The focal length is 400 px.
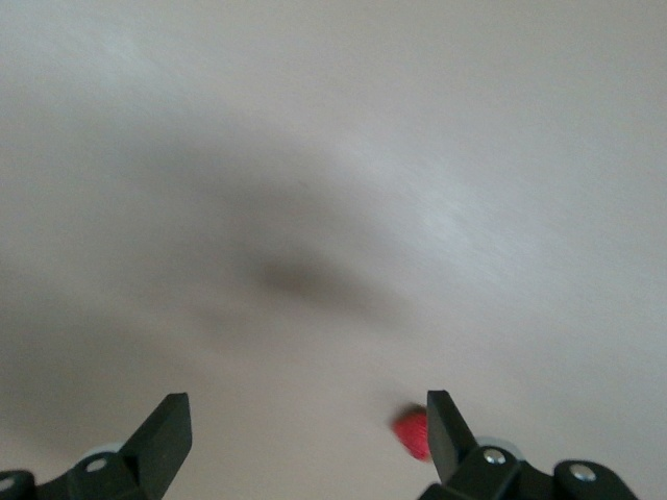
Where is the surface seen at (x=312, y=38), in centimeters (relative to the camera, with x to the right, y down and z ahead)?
(-1.5, -13.5, 25.3)

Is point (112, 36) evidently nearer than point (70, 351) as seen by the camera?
Yes

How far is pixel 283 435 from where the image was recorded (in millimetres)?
297

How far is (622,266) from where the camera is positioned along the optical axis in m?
0.264

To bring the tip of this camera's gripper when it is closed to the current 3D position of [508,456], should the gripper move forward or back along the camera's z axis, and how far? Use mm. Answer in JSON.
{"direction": "back", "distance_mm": 61}

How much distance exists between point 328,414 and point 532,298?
16.4cm

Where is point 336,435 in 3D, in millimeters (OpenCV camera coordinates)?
(0, 135, 294)

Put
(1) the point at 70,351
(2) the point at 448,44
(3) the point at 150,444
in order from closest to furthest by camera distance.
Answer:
(3) the point at 150,444 < (2) the point at 448,44 < (1) the point at 70,351

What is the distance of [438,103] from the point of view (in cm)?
25.4

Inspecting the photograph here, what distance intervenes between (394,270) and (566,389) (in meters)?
0.148

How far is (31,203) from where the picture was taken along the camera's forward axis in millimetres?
279

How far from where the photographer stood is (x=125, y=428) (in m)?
0.303

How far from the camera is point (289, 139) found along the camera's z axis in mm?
263

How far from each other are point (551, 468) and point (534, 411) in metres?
0.046

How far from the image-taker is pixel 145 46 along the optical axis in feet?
0.850

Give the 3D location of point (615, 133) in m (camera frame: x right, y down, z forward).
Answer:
(0.175, -0.074, 0.251)

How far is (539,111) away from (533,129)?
0.037 feet

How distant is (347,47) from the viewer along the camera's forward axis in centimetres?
25.2

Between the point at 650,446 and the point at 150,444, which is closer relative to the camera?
the point at 150,444

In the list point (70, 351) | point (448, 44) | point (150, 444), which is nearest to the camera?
point (150, 444)

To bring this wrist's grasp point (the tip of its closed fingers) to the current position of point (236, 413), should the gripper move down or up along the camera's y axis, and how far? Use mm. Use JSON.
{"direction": "down", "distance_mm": 59}

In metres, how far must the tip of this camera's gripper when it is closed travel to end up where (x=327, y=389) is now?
0.131

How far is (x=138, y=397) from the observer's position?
0.298 meters

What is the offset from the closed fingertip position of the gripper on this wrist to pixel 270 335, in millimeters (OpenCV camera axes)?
(-36, 0, 121)

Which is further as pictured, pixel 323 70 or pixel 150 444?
pixel 323 70

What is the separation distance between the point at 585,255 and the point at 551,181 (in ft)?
0.179

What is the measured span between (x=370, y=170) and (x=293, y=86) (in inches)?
2.86
